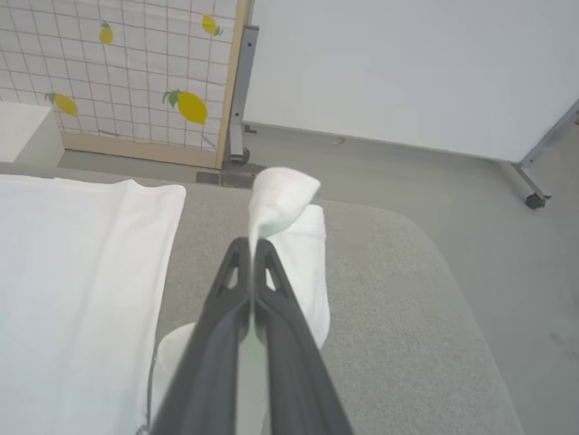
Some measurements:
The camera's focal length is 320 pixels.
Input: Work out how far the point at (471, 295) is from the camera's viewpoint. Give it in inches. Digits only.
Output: 37.6
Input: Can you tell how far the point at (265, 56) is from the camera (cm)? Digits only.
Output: 94.9
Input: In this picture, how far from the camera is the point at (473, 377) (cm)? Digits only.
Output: 37.5
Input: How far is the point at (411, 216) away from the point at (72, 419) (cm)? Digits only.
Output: 105.8
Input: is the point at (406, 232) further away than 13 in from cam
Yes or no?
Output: yes
